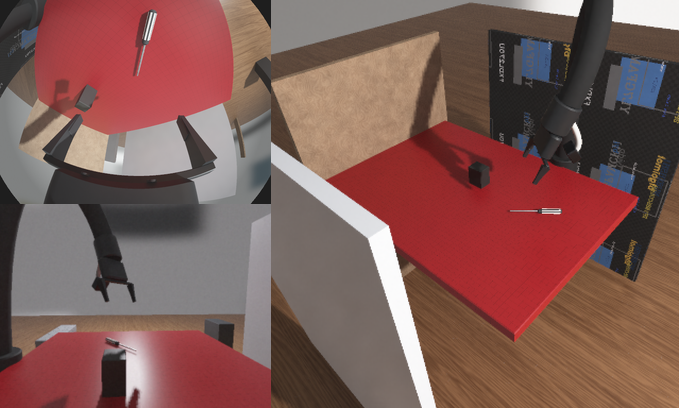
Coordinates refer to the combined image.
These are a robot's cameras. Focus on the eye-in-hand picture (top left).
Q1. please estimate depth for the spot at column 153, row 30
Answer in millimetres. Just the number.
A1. 123

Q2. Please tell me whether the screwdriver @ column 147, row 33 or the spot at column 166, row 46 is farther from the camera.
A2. spot at column 166, row 46

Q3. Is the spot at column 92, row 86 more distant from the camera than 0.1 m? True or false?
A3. true

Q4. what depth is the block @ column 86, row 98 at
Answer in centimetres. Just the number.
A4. 22.2

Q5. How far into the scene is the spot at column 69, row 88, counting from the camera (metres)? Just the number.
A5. 0.261

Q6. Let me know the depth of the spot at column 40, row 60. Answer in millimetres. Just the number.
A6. 159

